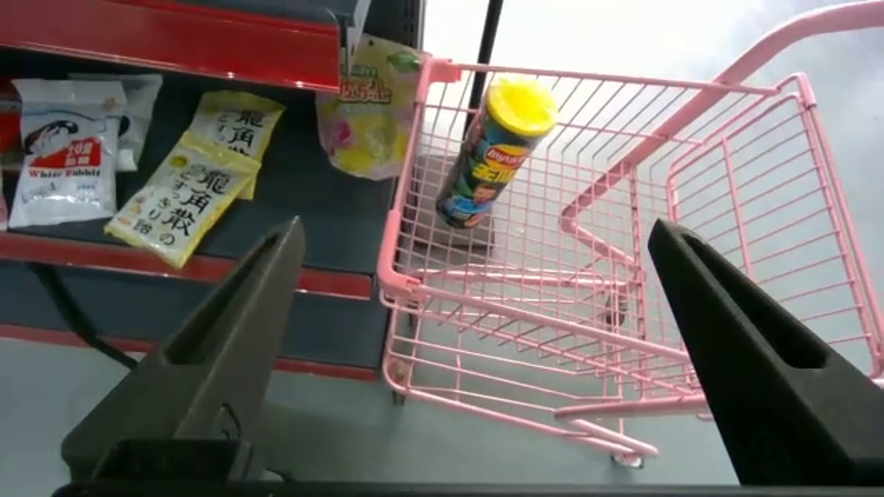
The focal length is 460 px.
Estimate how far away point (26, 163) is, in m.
0.63
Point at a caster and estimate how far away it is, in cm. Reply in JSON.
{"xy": [625, 461], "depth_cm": 102.2}
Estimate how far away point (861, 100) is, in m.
1.71
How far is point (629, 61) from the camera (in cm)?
168.3
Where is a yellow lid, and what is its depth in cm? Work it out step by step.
Location: (520, 98)
Edge pixels: (488, 106), (555, 109)
Size in pixels = sqrt((555 - 488)^2 + (109 - 106)^2) = 67 px
True size ≈ 6.4 cm
Depth = focal length * true size / size in pixels = 460 * 6.4 / 67 = 43.9 cm
